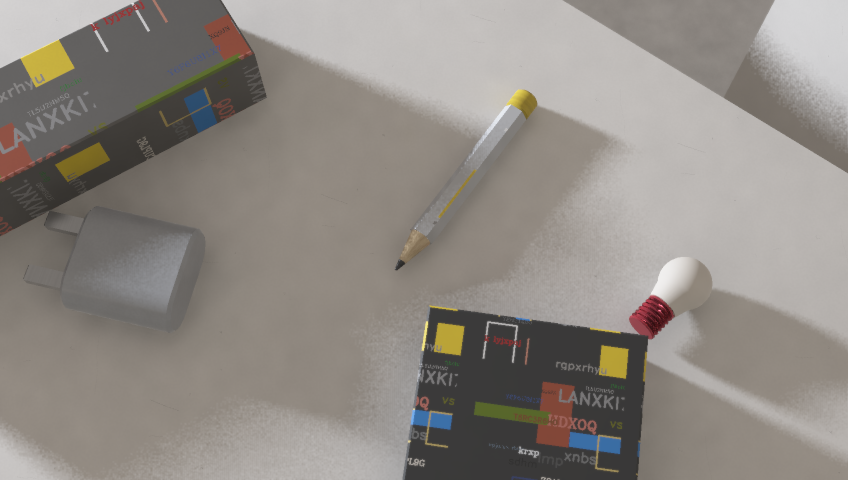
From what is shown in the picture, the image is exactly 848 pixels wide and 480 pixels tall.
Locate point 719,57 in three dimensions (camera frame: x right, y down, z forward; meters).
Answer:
(0.274, -0.169, 1.034)

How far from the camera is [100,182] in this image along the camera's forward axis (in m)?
0.44

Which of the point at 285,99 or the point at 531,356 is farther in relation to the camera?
the point at 285,99

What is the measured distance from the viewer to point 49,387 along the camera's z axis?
0.41m

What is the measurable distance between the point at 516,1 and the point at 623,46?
0.05m

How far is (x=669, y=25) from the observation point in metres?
1.05

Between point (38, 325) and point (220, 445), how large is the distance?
8.4 centimetres

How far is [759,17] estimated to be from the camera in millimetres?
1049

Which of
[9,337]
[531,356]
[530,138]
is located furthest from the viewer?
[530,138]

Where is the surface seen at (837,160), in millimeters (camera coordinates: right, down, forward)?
(207, -40, 558)

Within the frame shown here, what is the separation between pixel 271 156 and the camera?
44.4cm

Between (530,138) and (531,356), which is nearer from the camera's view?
(531,356)

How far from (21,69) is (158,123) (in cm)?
5.3

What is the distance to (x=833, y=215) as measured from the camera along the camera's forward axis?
1.427 feet

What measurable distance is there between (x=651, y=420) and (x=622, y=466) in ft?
0.12

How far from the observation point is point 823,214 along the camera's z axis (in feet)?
1.43

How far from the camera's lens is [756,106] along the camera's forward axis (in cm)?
59.8
